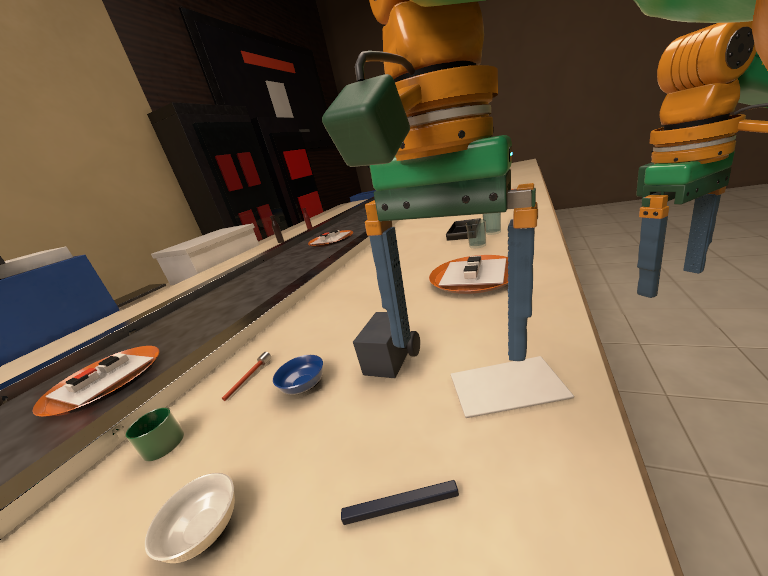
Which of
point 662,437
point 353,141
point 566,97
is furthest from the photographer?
point 566,97

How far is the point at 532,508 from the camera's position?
0.335 metres

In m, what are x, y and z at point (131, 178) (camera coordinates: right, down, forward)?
(-1.768, -0.767, 2.171)

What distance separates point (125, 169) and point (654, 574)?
116.24 inches

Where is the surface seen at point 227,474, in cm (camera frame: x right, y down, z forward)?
(-23.3, 27.8, 46.2)

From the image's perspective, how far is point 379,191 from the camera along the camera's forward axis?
199 mm

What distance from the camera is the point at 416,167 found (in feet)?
0.600

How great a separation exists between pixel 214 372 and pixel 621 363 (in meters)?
1.924

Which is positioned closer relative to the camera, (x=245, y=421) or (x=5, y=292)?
(x=245, y=421)

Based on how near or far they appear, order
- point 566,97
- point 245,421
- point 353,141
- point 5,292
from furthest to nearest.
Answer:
point 566,97 → point 5,292 → point 245,421 → point 353,141

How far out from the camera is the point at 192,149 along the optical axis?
7.440 feet

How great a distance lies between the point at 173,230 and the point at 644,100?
5257 mm

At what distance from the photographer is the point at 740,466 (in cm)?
111.1

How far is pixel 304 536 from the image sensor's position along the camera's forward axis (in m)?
0.360

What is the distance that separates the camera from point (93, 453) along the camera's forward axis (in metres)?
0.539

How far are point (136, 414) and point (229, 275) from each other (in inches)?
36.73

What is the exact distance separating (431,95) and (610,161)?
5175mm

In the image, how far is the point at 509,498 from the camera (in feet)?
1.145

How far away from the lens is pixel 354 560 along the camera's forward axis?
1.074 feet

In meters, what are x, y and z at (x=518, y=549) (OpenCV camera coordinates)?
(0.133, 0.258, 0.305)

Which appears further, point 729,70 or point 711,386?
point 711,386

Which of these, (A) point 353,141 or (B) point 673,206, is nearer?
(A) point 353,141

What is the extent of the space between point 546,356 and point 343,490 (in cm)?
39.1
